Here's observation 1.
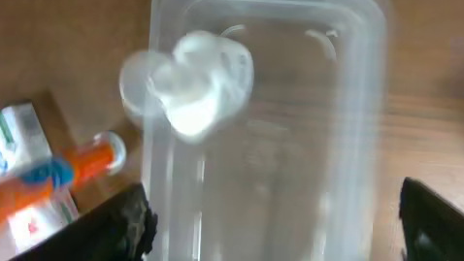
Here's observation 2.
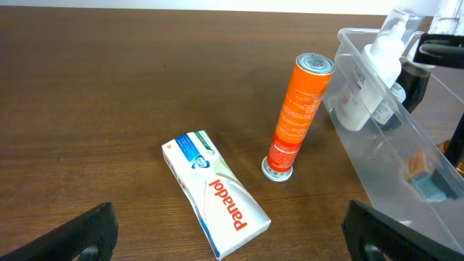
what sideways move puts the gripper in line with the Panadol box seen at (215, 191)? 14 millimetres to the left
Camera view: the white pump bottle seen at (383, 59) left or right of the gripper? Right
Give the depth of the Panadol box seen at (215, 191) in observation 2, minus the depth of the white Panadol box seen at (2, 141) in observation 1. -69 millimetres
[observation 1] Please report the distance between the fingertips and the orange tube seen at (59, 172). 193 millimetres
